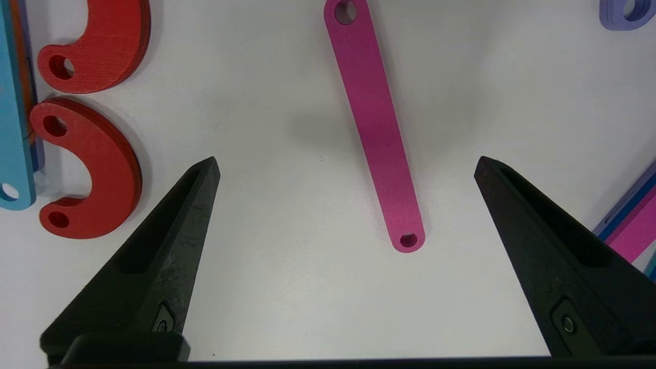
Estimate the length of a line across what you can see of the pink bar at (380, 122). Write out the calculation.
Actual size ≈ 1.8 cm
Edges: (357, 129), (396, 119)
Apparent size = √((396 − 357)² + (129 − 119)²) = 40 px
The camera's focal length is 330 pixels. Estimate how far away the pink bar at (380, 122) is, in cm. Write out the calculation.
Distance = focal length × actual size / apparent size = 330 × 1.8 / 40 = 14.8 cm
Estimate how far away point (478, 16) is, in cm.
13.7
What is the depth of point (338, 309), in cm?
20.2
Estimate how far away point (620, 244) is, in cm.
17.2
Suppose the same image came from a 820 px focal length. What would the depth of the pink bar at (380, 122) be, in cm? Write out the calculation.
Distance = focal length × actual size / apparent size = 820 × 1.8 / 40 = 36.9 cm
